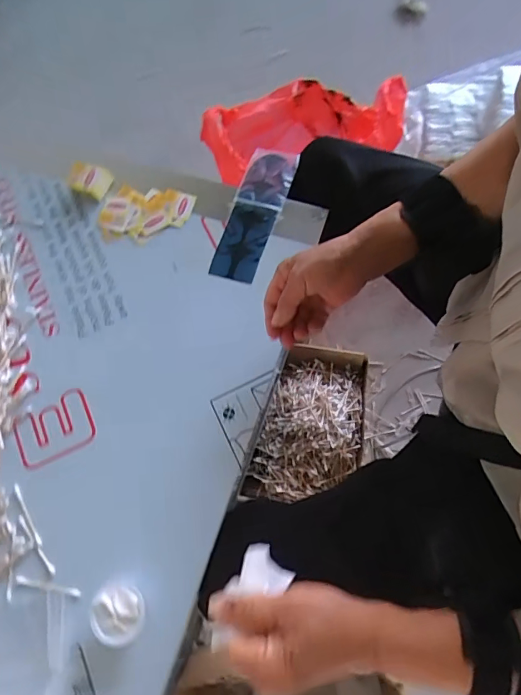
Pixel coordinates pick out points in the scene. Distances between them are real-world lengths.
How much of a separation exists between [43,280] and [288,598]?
49.0cm

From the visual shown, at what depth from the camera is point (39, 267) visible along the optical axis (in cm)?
59.6

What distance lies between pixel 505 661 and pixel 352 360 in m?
0.660

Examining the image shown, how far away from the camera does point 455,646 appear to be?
0.289m

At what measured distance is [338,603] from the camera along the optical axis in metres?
0.309

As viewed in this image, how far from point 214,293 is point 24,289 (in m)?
0.251

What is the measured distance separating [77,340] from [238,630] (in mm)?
389

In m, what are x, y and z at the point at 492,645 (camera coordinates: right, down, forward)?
(0.150, 0.193, 0.289)

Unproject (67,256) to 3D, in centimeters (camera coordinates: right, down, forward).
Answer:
(-26.1, -12.3, 60.0)

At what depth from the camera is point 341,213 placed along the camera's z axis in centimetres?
56.5

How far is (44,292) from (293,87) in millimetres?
656

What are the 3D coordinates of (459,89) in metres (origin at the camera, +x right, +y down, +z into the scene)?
(0.430, -0.557, 0.962)

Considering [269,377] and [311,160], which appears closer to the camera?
[269,377]

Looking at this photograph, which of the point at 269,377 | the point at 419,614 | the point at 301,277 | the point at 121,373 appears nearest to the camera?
the point at 419,614

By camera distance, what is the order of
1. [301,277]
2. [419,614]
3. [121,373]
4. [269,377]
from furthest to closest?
[121,373]
[269,377]
[301,277]
[419,614]

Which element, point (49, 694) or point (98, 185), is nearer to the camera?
point (49, 694)

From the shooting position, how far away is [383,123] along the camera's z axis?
2.659ft

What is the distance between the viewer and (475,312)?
1.336 feet

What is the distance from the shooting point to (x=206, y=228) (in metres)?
0.584

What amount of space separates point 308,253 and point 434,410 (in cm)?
62.9

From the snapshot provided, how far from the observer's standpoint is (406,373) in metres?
0.950

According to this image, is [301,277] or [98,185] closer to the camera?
[301,277]

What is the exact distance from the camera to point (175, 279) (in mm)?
576
